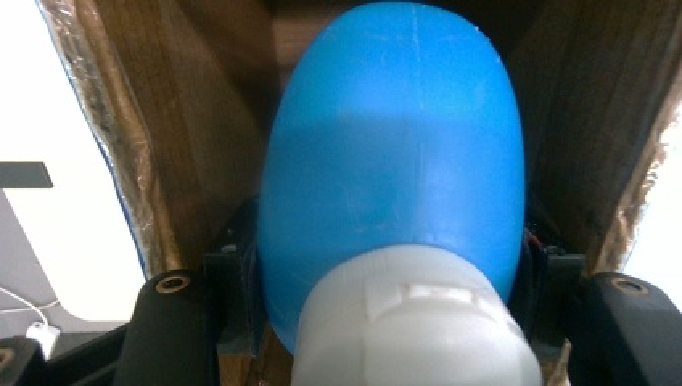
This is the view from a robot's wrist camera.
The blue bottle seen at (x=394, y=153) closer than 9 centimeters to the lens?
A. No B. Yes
B
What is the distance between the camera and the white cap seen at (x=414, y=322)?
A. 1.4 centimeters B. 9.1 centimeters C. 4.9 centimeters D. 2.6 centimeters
C
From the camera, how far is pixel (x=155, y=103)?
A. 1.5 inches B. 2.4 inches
B
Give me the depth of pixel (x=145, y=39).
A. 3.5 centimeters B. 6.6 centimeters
B
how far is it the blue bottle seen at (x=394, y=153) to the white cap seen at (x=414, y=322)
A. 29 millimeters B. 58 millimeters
A
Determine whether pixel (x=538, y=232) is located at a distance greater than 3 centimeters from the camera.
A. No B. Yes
B
